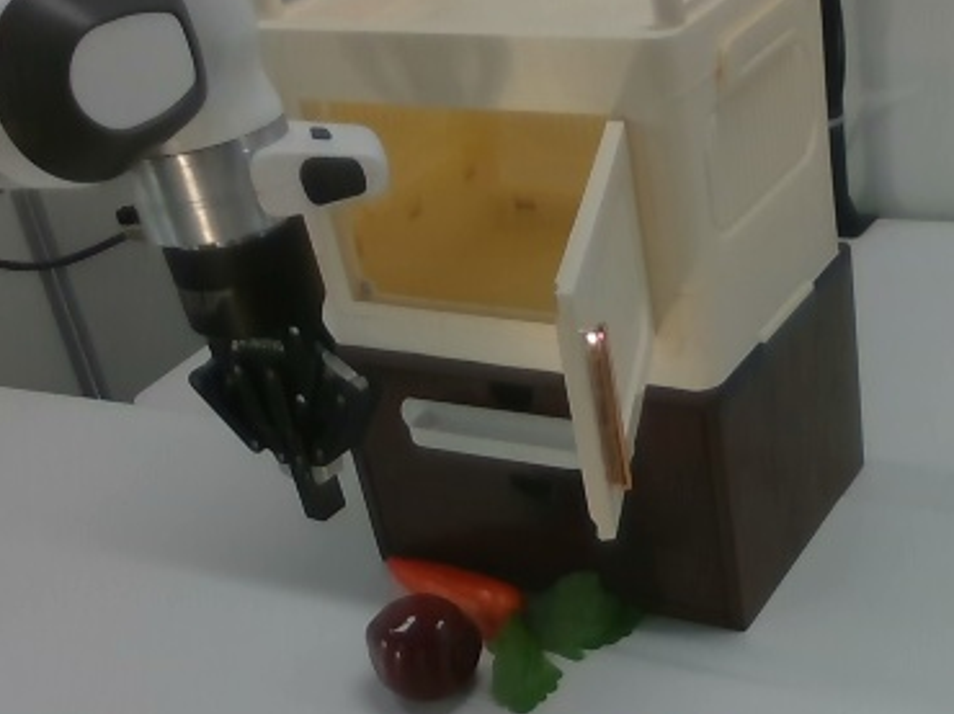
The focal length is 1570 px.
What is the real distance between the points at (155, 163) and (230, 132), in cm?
4.0
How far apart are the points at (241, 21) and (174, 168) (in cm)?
7.9
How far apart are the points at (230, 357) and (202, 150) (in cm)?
13.8
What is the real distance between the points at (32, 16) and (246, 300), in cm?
18.6
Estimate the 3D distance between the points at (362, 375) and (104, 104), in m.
0.208
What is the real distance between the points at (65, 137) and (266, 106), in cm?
13.0
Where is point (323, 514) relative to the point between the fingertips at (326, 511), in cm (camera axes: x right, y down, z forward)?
0.1, 0.2, -1.2
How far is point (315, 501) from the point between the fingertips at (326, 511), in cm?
1.9
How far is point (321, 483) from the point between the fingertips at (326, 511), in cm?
2.8
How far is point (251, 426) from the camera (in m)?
0.902
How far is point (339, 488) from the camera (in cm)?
91.0
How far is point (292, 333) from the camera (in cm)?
83.9
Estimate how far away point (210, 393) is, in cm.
90.1
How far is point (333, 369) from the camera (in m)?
0.847
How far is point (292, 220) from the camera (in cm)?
84.6
